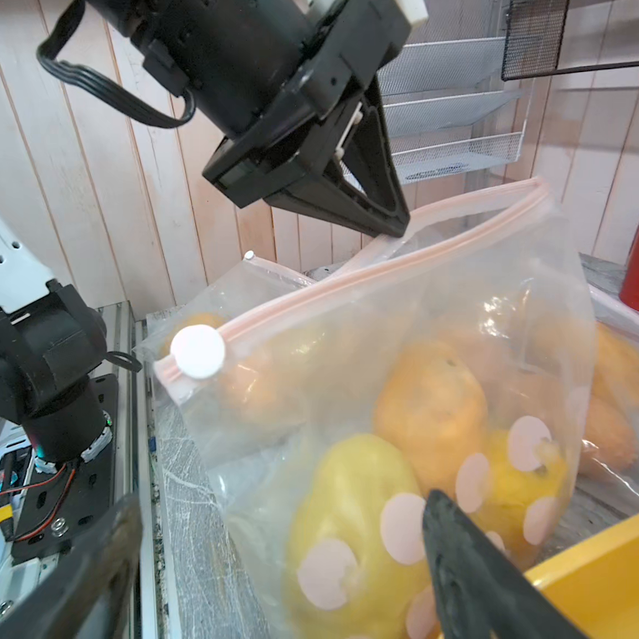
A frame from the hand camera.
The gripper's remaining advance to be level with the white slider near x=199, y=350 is 4.2 cm.
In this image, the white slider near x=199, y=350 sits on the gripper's left.
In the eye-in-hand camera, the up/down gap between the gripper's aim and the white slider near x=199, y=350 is 1.9 cm up.
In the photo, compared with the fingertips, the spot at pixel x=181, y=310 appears higher.
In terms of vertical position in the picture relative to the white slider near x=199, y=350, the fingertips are further down.
